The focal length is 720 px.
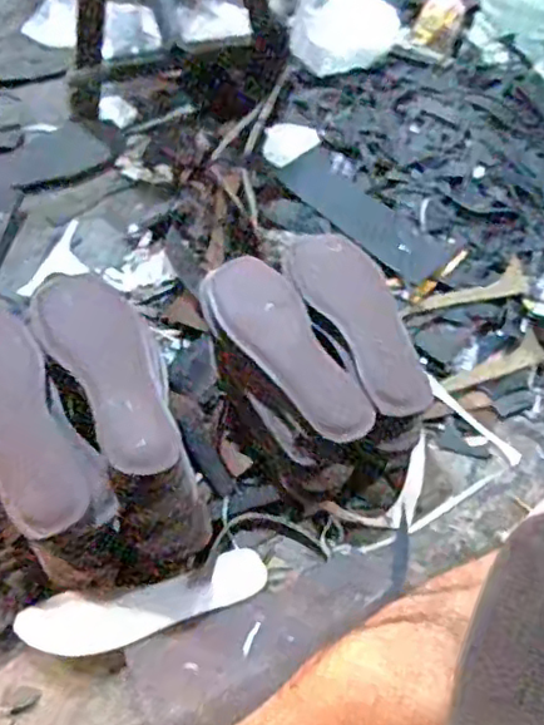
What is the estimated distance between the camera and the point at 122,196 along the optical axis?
996 millimetres

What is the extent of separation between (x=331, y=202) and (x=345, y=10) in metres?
0.350

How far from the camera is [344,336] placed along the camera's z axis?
73.9 centimetres

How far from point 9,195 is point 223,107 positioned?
321 mm

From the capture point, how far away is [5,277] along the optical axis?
0.913 m

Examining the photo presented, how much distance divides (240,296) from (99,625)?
34.7cm

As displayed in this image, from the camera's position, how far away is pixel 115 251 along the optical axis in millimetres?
943

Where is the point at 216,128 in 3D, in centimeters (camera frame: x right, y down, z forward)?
(-7.8, -33.0, 104.5)

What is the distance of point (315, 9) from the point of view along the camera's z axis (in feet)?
3.590

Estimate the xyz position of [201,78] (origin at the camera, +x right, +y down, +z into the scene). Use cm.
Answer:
(-10.0, -40.2, 105.3)

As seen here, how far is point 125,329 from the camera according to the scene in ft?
2.230

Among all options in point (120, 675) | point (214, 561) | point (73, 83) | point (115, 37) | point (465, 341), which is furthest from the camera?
point (115, 37)

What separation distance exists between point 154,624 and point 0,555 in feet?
0.592

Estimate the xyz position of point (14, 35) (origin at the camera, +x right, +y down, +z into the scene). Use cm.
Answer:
(-43.4, -54.9, 126.3)

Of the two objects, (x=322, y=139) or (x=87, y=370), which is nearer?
(x=87, y=370)

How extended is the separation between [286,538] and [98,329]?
27.1 cm

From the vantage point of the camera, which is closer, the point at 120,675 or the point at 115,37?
the point at 120,675

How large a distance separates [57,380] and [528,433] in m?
0.485

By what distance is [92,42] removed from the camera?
101.0 cm

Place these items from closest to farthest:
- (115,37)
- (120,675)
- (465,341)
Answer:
(120,675), (465,341), (115,37)

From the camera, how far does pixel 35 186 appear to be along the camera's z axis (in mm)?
995

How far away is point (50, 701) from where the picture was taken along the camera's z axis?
2.026 feet

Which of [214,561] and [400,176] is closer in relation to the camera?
[214,561]
